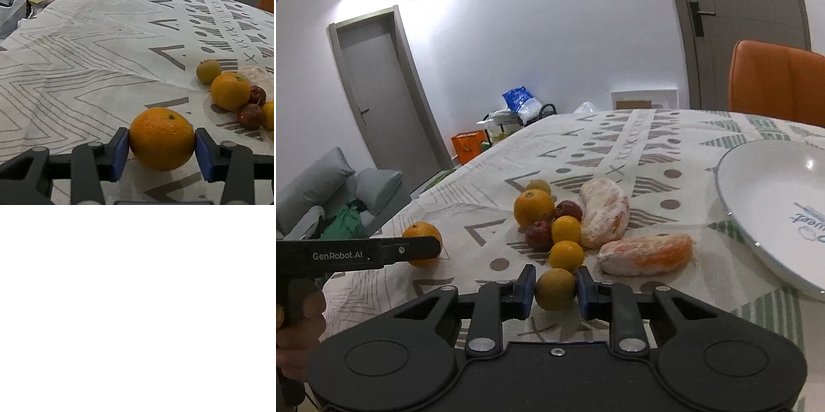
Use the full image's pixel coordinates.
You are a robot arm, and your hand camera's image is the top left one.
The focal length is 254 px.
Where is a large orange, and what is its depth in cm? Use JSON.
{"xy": [162, 139], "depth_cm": 13.4}
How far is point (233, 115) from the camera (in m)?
0.241
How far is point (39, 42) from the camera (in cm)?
25.2
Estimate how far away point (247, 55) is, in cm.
32.8
